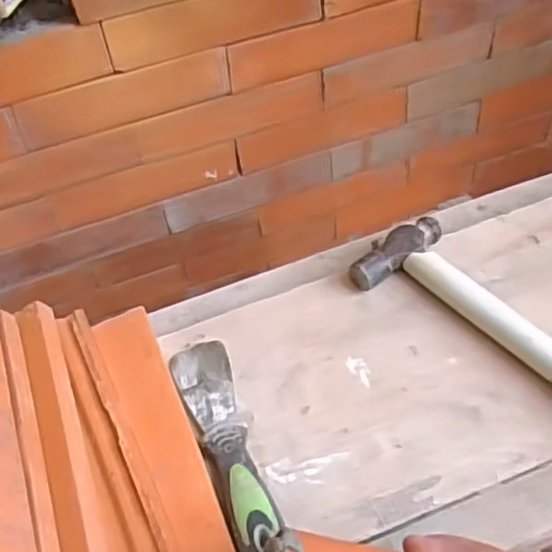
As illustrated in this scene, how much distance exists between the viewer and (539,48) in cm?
85.5

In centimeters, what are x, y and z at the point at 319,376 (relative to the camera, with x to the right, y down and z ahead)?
(3.4, 7.8, 51.8)

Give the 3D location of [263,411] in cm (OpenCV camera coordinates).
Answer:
(-1.0, 10.2, 50.1)

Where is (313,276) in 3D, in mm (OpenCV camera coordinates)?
(33, 0, 587)

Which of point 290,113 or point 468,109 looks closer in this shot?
point 290,113

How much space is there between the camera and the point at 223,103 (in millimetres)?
746

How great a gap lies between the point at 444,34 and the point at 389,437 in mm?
517

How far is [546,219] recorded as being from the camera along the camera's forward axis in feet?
1.95

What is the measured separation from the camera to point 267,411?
50.1 cm

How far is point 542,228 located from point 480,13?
32.8 centimetres

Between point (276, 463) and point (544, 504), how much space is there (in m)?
0.18

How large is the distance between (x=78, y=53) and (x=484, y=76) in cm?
52.1

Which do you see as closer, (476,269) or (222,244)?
(476,269)

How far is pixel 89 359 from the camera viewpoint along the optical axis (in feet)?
1.63

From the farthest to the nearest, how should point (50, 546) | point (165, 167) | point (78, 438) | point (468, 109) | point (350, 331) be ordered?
1. point (468, 109)
2. point (165, 167)
3. point (350, 331)
4. point (78, 438)
5. point (50, 546)

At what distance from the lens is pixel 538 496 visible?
0.46 m

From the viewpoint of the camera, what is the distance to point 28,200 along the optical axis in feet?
2.44

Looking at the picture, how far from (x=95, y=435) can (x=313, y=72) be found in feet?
1.61

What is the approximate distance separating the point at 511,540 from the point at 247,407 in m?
0.20

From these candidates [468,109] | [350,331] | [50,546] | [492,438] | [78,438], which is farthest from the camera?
[468,109]

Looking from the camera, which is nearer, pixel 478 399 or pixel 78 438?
pixel 78 438

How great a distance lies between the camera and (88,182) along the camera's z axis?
760 millimetres

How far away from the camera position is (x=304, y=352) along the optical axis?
53.0 centimetres
